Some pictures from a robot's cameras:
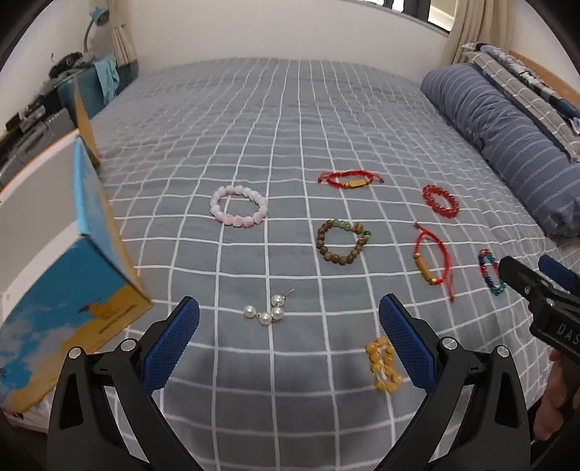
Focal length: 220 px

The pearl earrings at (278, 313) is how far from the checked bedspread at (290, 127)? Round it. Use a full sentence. The straight-line distance between the checked bedspread at (290, 127) and the pearl earrings at (278, 313) is 15 in.
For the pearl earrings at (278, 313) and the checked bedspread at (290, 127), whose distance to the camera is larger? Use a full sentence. Measured from the camera, the farther of the pearl earrings at (278, 313) and the checked bedspread at (290, 127) is the checked bedspread.
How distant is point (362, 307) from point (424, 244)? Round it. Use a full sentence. A straight line from point (424, 244) to point (362, 307) would be 5 in long.
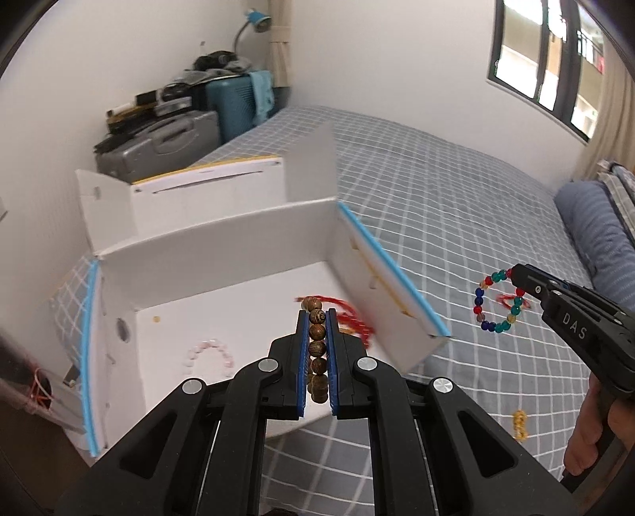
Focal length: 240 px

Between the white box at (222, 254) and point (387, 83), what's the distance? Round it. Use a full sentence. The straight-line distance between the white box at (222, 254) and point (387, 83) is 45 in.
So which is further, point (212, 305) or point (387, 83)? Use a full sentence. Between point (212, 305) and point (387, 83), the one lying at greater depth is point (387, 83).
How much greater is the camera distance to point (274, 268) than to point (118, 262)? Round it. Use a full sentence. How much farther point (274, 268) is than point (118, 262) from the camera: 6 in.
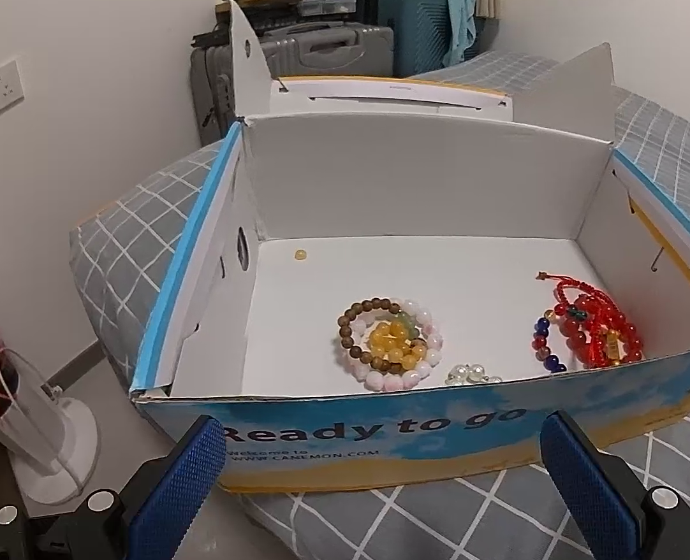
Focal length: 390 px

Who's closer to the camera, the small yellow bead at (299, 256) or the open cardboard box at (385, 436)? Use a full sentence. Of the small yellow bead at (299, 256) and the open cardboard box at (385, 436), the camera is closer to the open cardboard box.
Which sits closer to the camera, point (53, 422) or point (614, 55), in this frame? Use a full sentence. Weighing point (53, 422) against point (614, 55) for camera distance, the nearer is point (53, 422).
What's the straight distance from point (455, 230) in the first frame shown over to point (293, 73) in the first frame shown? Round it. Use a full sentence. Between point (455, 230) in the first frame shown and point (293, 73) in the first frame shown, the distance is 33 in.
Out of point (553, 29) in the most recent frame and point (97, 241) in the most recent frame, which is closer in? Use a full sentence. Of point (97, 241) in the most recent frame and point (553, 29) in the most recent frame, the one nearer the lens is point (97, 241) in the most recent frame.
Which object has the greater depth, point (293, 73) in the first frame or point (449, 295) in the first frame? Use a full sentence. Checking point (293, 73) in the first frame against point (449, 295) in the first frame, the farther from the camera turns out to be point (293, 73) in the first frame.
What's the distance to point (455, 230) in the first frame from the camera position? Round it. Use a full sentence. From where the picture was taken, point (455, 230) in the first frame is about 11 in away.
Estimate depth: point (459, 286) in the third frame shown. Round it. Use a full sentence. Relative to the camera, point (459, 286) in the third frame shown sits at a depth of 12 in.
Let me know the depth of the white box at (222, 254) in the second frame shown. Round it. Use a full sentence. The distance from the camera to the white box at (222, 254) in the second frame shown is 12 in.
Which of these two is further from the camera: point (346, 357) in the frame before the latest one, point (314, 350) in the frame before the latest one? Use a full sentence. Of point (346, 357) in the frame before the latest one and point (314, 350) in the frame before the latest one, the camera is farther from point (314, 350) in the frame before the latest one.
